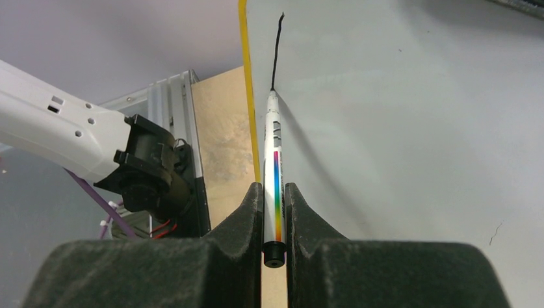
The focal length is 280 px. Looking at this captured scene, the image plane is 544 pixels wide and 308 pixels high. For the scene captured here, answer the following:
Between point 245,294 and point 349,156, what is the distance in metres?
0.162

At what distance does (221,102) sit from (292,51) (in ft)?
1.174

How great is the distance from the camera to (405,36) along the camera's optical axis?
0.146 m

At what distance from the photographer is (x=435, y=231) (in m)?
0.199

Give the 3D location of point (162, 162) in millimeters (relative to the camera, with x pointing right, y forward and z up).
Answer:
(-124, 322, -10)

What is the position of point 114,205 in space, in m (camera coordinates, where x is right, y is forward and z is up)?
(-0.241, 0.434, -0.078)

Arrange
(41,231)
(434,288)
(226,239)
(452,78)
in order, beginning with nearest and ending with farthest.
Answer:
(434,288), (226,239), (452,78), (41,231)

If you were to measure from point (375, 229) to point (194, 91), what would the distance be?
45.6 centimetres

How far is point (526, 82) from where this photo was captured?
12.7cm

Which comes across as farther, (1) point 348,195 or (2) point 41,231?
(2) point 41,231

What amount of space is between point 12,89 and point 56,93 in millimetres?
31

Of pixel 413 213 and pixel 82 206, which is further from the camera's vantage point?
pixel 82 206

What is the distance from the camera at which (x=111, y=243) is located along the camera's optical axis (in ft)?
0.115

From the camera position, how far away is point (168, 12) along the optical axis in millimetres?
492

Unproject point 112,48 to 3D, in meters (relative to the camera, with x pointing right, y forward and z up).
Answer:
(-0.290, 0.520, 0.192)

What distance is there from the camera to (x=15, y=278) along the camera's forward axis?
414 mm

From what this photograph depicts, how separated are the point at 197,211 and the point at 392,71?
0.328 metres

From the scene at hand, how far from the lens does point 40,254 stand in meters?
0.426

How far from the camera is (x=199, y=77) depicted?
616mm

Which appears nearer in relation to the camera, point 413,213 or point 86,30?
point 413,213

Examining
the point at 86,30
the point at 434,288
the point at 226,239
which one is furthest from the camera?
the point at 86,30

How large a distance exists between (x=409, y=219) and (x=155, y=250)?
0.211 meters

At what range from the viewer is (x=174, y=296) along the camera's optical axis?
3.1 centimetres
